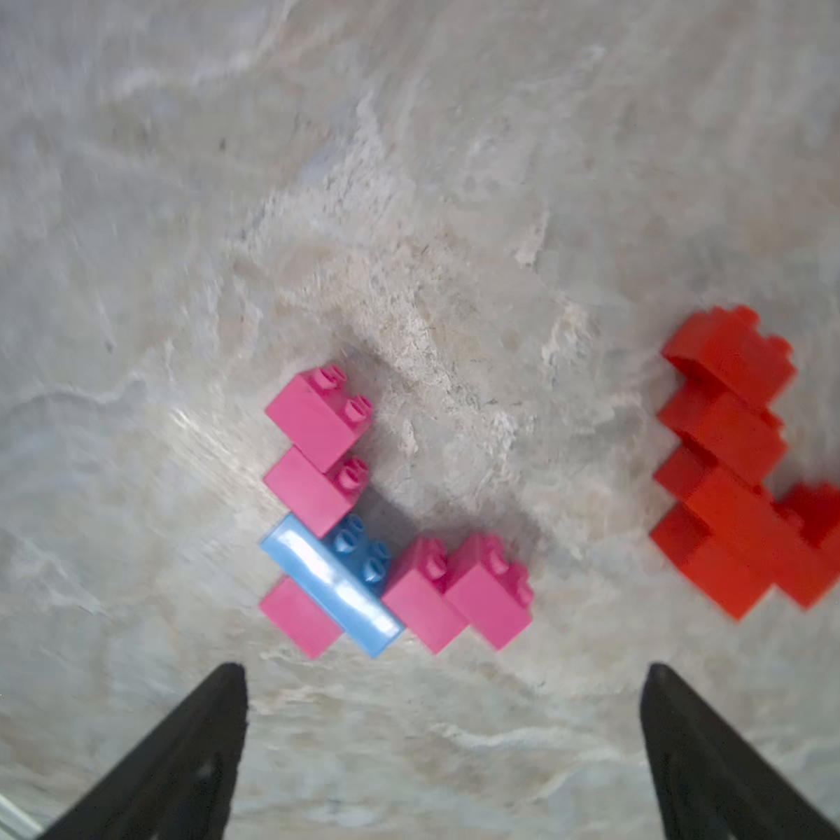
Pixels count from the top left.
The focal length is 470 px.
By how much should the gripper move forward to bring its tips level with the pink-and-blue lego seen at (340,574)?
a. 4 cm
b. 14 cm
c. 2 cm
d. 8 cm
-> d. 8 cm
Is the pink-and-blue lego seen at (340,574) rightward of where the gripper currently is?
a. No
b. Yes
-> a. No
